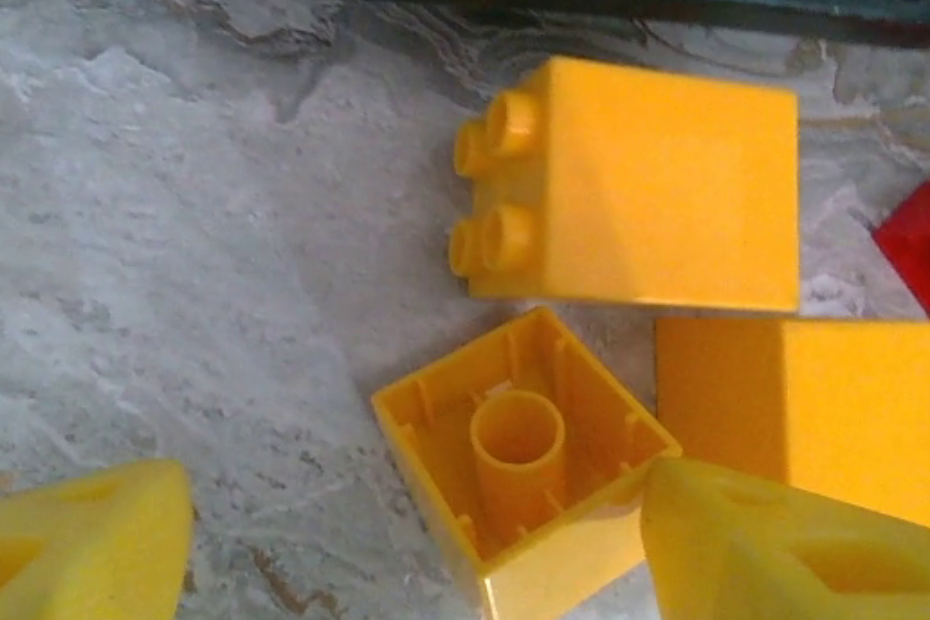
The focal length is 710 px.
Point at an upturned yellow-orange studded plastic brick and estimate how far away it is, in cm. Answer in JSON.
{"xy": [523, 478], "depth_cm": 9.5}
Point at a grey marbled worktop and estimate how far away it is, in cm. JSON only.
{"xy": [91, 197], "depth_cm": 10.8}
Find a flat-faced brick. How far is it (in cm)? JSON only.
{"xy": [822, 404], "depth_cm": 9.8}
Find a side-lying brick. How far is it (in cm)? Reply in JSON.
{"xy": [651, 186], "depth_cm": 9.4}
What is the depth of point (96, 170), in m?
0.11
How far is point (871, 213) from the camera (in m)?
0.14
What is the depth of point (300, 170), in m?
0.12
